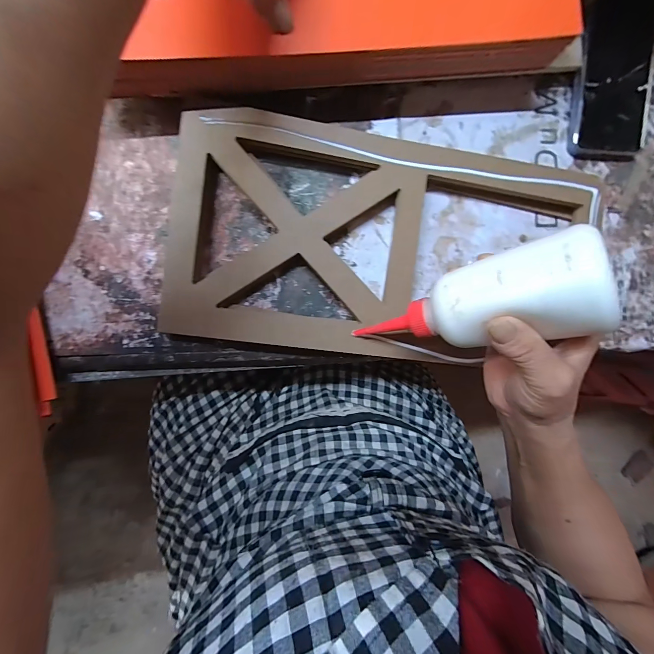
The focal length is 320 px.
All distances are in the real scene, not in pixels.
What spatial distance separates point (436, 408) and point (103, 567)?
44.91 inches

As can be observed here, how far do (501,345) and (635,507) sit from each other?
168.3cm

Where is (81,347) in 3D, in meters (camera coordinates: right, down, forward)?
(-0.208, 0.018, 0.271)

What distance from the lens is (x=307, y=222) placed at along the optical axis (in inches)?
10.80

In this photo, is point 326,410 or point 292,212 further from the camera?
point 326,410

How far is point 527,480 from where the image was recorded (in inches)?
10.26

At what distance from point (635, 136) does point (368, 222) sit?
300 millimetres

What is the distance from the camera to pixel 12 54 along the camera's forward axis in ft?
0.28

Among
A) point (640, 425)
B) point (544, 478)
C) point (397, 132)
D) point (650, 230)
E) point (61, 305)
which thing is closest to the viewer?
point (544, 478)

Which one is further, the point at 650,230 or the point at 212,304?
the point at 650,230

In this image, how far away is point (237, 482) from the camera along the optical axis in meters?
0.31

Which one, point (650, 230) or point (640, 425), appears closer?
point (650, 230)

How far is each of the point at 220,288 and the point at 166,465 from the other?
21.9 cm

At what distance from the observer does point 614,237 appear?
343 millimetres

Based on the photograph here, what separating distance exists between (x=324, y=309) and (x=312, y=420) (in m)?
0.12

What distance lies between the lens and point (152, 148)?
0.910 ft

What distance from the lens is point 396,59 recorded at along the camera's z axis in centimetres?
28.1

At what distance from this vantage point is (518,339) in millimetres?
189

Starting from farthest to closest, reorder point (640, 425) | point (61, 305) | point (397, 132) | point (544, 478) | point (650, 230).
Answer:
point (640, 425)
point (650, 230)
point (397, 132)
point (61, 305)
point (544, 478)

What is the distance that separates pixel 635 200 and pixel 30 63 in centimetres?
49.1

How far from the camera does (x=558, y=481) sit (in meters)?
0.24

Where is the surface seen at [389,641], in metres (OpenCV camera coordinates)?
(0.025, 0.126, 0.128)

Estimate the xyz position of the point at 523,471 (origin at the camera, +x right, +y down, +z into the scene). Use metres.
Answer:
(0.160, 0.118, 0.260)
